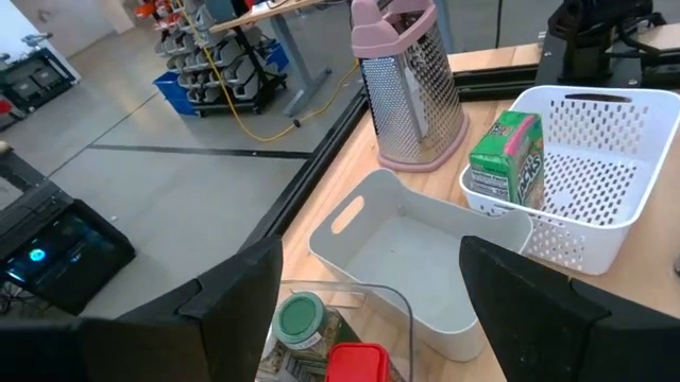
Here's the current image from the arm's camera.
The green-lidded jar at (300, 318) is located 19.1cm from the end effector's fingertips.
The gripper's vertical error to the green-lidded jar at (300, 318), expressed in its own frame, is 13.3cm down.
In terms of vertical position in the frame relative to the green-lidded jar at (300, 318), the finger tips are further up.
